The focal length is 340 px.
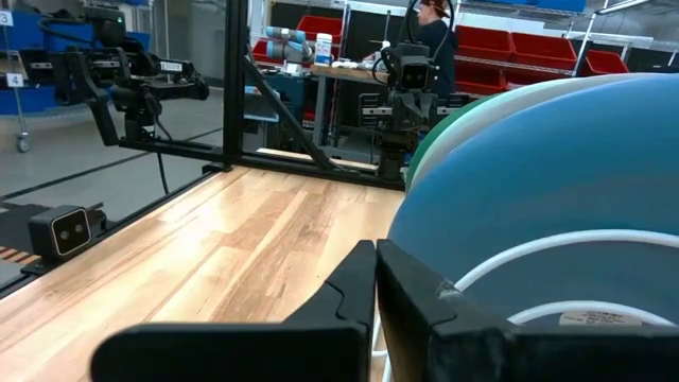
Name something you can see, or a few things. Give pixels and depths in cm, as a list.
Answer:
- blue plate (552, 169): 12.6 cm

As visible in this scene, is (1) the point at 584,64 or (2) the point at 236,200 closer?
(2) the point at 236,200

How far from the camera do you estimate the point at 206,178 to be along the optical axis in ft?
2.18

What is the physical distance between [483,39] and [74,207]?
135.95 inches

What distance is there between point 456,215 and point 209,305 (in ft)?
0.96

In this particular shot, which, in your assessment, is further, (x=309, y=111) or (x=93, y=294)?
(x=309, y=111)

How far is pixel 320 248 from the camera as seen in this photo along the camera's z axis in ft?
1.56

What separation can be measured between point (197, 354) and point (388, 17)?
3872 millimetres

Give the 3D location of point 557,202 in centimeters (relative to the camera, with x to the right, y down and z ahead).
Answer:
(8.0, 0.4, 12.6)

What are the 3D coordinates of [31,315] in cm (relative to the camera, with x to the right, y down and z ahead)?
(-27.7, 11.0, 30.5)

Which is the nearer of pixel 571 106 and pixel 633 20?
pixel 571 106

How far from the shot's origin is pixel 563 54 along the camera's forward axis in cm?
309.7

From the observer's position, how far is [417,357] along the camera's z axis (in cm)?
6.4

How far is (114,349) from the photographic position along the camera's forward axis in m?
0.03

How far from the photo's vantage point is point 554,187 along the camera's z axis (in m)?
0.13

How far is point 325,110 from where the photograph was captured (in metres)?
2.70

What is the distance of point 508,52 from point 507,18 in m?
0.39

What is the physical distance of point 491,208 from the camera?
13.6 cm
